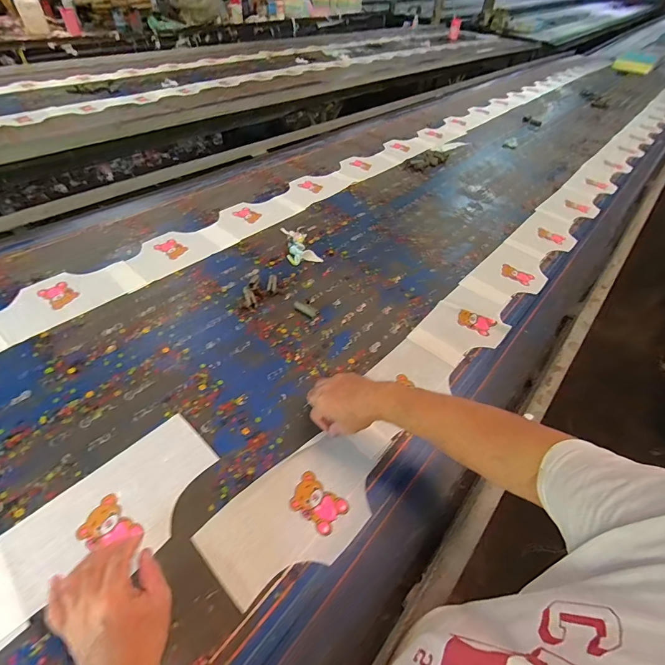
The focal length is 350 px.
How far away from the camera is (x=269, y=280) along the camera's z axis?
0.88 meters

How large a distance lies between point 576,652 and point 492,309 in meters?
0.73

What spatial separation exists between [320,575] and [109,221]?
3.393ft

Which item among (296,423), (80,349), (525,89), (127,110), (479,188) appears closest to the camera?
(296,423)

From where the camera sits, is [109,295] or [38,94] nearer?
[109,295]

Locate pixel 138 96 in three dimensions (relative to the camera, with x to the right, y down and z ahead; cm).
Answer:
(-94.5, -115.1, 170.0)

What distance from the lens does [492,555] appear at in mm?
456

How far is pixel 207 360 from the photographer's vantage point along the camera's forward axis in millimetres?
711

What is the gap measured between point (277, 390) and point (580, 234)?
3.867ft

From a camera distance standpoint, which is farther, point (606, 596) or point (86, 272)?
point (86, 272)

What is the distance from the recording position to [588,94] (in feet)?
6.47

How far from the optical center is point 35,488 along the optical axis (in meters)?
0.53

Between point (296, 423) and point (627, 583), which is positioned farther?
point (296, 423)

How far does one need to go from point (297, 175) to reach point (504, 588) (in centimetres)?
125.1

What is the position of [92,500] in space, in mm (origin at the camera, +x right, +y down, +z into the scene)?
(-361, 253, 526)

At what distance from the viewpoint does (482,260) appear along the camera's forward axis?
40.72 inches

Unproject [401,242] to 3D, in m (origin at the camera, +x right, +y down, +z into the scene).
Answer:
(0.209, -0.273, 1.061)

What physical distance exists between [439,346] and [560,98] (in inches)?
76.39

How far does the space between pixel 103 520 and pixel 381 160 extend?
1.40 meters

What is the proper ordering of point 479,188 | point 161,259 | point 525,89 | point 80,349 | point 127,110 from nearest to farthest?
1. point 80,349
2. point 161,259
3. point 479,188
4. point 127,110
5. point 525,89

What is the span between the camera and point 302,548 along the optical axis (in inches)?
19.92

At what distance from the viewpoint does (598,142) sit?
5.325ft

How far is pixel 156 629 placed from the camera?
0.38 m
